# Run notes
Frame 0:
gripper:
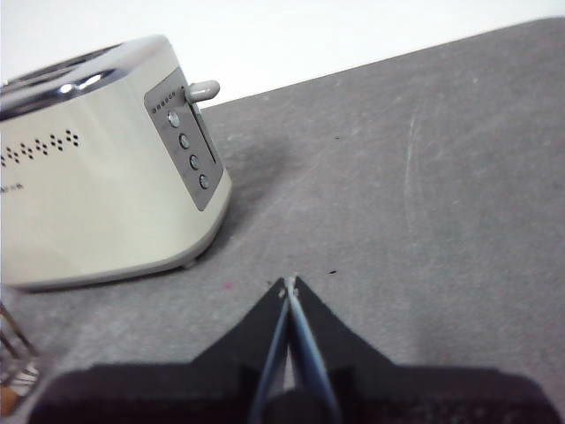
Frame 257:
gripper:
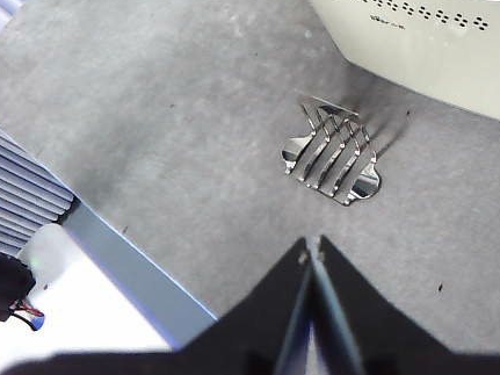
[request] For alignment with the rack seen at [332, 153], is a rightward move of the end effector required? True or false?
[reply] true
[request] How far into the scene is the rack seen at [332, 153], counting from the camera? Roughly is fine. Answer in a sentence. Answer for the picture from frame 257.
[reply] I'd say 509mm.
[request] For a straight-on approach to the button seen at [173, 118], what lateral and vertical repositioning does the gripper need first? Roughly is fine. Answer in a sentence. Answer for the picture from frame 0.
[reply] Shift it 98mm left and 23mm up.
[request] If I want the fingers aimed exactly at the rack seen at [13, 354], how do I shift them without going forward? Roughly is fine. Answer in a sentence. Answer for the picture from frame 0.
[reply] Go 236mm left and 165mm down.
